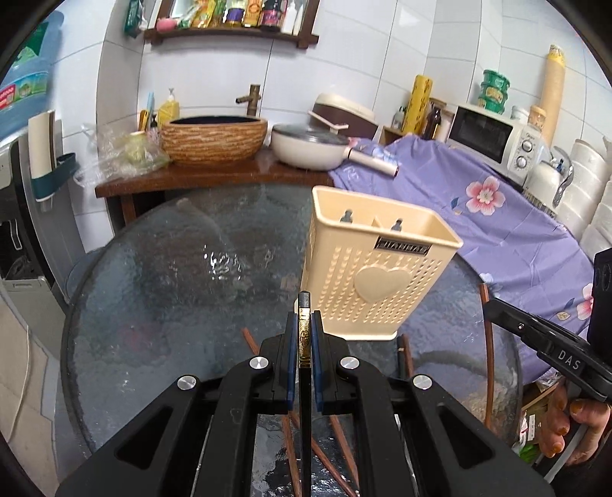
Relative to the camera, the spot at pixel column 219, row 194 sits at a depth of 0.530 meters.
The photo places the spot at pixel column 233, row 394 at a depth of 0.062 meters.
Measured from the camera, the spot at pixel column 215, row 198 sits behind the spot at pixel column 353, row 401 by 0.446 meters.
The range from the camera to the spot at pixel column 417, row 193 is 0.740 meters.
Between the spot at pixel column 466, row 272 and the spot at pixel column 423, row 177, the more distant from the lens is the spot at pixel column 423, row 177.
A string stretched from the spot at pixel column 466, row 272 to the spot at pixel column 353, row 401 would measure 0.525 meters.
